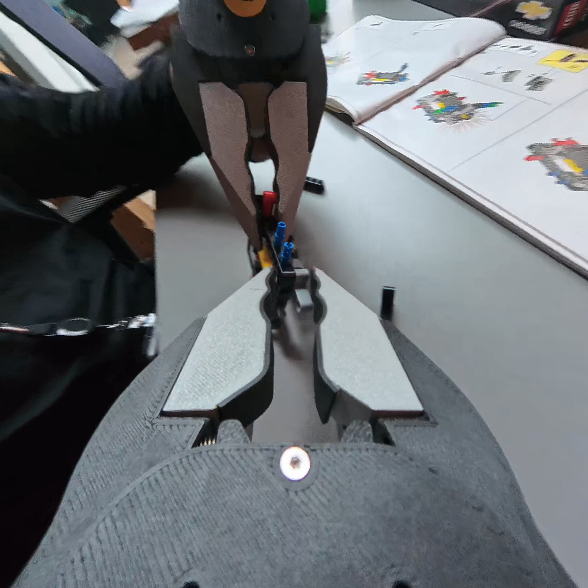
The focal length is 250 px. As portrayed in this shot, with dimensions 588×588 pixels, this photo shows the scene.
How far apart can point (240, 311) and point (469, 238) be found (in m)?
0.182

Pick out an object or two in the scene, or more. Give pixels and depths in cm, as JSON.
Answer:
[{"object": "black brick", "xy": [314, 184], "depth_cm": 25.6}, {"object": "open instruction booklet", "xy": [477, 111], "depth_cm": 23.6}, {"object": "grey table", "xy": [429, 254], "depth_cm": 18.8}]

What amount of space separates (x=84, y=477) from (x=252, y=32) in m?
0.210

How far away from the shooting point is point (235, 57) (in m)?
0.142

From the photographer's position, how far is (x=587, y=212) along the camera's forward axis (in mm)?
164

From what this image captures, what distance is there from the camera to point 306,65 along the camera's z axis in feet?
0.495

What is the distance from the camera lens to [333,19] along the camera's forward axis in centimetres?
47.2

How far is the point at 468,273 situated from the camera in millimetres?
173

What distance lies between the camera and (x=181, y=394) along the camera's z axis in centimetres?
6.7

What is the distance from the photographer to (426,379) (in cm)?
7.2

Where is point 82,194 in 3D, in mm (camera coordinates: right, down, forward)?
(-301, -142, 351)

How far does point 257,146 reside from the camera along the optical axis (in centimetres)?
21.1

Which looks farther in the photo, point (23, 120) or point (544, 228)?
point (23, 120)

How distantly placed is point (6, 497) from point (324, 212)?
38.5cm

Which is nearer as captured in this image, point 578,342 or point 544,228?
point 578,342

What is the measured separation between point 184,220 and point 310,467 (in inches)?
12.45

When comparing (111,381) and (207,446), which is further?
(111,381)

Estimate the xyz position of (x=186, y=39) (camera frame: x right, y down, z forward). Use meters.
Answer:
(-0.062, -0.146, 0.141)
